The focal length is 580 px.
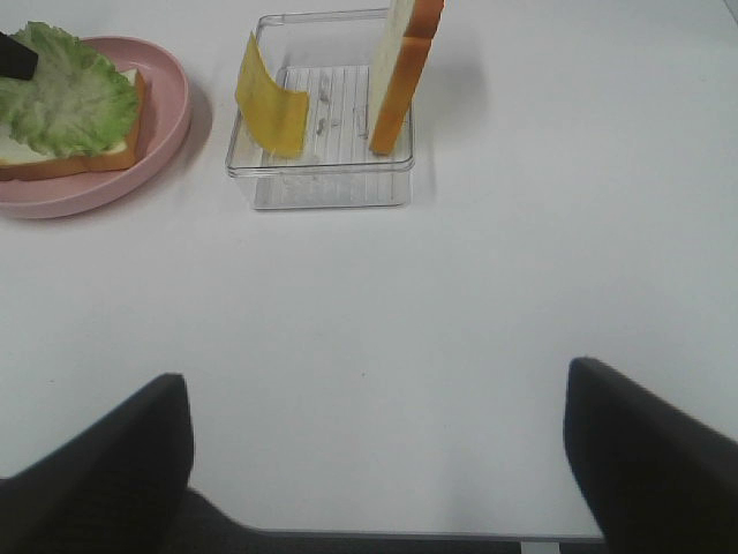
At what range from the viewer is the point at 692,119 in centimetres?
46.7

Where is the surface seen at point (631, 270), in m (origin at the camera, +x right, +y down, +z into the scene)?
(0.176, 0.009, 0.389)

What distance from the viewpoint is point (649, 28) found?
1.770ft

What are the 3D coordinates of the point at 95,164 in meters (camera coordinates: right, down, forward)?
(-0.216, -0.073, 0.459)

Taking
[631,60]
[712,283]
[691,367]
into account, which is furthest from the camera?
[631,60]

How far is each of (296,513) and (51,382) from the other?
18.5cm

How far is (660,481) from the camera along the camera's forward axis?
87 millimetres

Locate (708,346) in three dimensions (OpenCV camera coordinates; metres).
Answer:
(0.206, 0.055, 0.354)

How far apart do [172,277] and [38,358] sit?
0.324ft

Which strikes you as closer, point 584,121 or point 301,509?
point 301,509

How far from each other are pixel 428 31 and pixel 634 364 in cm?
24.7

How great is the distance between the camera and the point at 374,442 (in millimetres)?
337

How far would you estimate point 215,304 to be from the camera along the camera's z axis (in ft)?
1.315

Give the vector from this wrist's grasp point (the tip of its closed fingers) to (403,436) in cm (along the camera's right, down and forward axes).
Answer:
(2.0, 7.4, 21.7)

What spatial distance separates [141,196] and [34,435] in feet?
0.632

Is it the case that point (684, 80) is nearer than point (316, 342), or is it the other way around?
point (316, 342)

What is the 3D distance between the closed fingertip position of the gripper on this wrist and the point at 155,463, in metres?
0.042

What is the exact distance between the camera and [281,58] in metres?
0.538

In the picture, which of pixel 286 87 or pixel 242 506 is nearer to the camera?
pixel 242 506

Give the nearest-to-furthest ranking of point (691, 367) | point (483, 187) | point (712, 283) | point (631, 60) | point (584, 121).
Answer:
point (691, 367)
point (712, 283)
point (483, 187)
point (584, 121)
point (631, 60)

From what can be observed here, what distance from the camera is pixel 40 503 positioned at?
74 millimetres

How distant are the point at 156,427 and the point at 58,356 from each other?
0.335 metres

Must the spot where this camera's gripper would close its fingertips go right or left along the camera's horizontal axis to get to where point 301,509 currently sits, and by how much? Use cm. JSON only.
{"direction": "left", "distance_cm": 3.8}

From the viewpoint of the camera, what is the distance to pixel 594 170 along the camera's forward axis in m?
0.444

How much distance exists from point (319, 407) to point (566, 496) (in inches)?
5.75

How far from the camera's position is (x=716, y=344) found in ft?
1.163

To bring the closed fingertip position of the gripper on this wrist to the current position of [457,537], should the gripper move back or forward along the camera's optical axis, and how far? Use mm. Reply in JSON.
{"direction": "forward", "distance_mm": 187}
